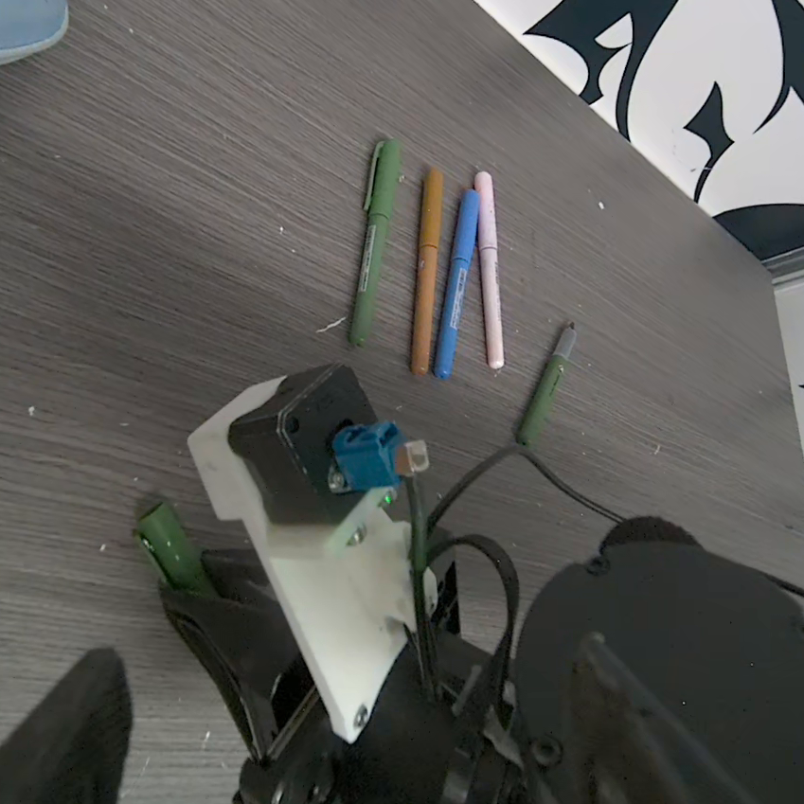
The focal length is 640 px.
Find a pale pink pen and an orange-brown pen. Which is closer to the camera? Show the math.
Pale pink pen: at (489, 270), depth: about 45.3 cm
Orange-brown pen: at (427, 273), depth: about 40.9 cm
Depths: 40.9 < 45.3
Answer: orange-brown pen
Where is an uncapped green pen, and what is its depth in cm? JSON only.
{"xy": [545, 385], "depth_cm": 45.9}
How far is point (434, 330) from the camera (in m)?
0.411
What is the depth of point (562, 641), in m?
0.120
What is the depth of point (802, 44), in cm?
60.5
